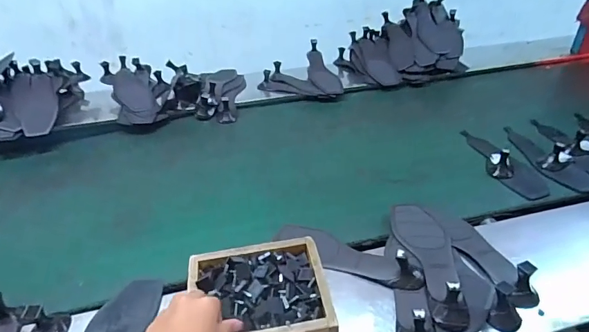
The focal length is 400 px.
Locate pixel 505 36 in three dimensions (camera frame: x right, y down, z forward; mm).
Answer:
(1143, -701, 2148)

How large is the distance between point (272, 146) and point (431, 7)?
73.7 centimetres

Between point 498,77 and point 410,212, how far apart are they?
0.781 meters

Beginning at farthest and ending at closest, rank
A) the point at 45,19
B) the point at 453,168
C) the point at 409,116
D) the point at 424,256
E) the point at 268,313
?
the point at 45,19, the point at 409,116, the point at 453,168, the point at 424,256, the point at 268,313

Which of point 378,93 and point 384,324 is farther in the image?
point 378,93

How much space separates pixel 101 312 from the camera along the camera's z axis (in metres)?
0.552

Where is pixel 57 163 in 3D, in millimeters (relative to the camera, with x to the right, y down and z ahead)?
(-582, -6, 976)

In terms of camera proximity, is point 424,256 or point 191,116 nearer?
point 424,256

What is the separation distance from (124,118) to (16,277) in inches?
19.58

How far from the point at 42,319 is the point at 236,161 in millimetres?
455

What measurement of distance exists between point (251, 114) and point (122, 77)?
0.379 metres

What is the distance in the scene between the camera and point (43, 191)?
2.864 ft

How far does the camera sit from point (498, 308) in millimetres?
534

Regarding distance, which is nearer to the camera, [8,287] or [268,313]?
[268,313]

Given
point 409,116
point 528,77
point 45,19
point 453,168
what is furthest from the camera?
point 45,19

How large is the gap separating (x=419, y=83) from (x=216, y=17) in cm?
111.2

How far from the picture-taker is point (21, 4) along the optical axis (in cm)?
167.3

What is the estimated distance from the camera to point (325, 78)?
113.7cm

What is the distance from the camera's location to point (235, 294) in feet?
1.663

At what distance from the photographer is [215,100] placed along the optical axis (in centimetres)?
104.8

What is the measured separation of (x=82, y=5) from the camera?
168.5cm

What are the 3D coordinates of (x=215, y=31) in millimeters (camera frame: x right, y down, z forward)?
(-378, -642, 1897)

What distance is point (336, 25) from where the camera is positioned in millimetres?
1998
